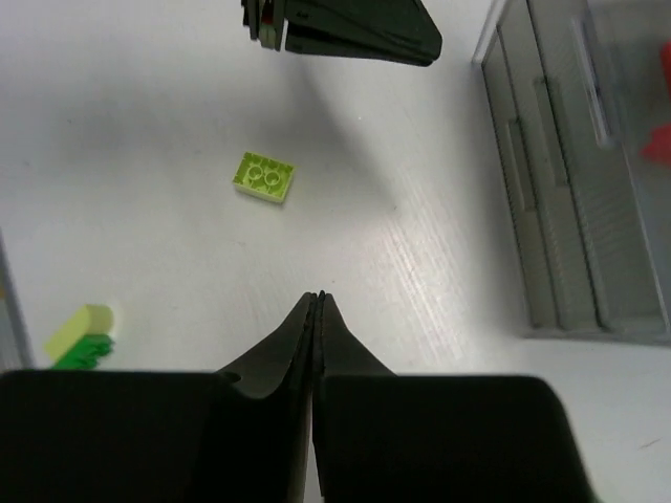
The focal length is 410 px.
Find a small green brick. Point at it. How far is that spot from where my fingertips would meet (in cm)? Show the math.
Where the fingertips would meet: pixel (318, 303), depth ≈ 14.9 cm
Small green brick: pixel (262, 177), depth ≈ 34.9 cm
Forward = object depth − fingertip depth = 34.9 − 14.9 = 20.0 cm
Right of the fingertips ≈ -5.6 cm
Down from the fingertips ≈ -8.5 cm
Straight-line distance = √(forward² + right² + down²) = √(20.0² + (-5.6)² + (-8.5)²) = 22.4 cm
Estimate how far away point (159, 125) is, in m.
0.388
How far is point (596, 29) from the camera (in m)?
0.199
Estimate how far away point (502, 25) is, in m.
0.306
